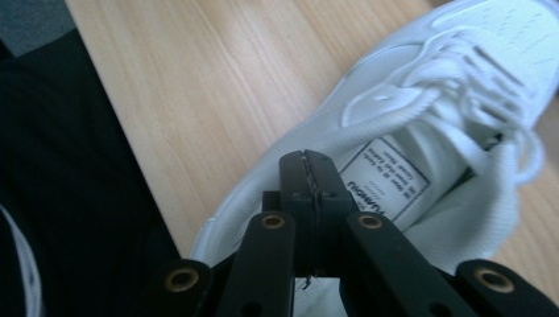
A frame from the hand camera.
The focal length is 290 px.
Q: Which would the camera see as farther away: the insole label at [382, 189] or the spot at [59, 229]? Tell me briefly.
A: It's the spot at [59, 229].
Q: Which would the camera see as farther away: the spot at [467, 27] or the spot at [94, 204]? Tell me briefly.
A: It's the spot at [94, 204].
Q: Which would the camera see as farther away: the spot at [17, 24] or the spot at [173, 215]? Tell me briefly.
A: It's the spot at [17, 24].
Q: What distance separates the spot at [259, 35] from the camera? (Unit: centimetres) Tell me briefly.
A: 21.6cm or so.
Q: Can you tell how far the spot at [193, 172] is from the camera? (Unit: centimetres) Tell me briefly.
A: It's about 18.9cm away.
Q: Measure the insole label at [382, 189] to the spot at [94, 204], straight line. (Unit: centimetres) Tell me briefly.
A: It comes to 25.3cm.
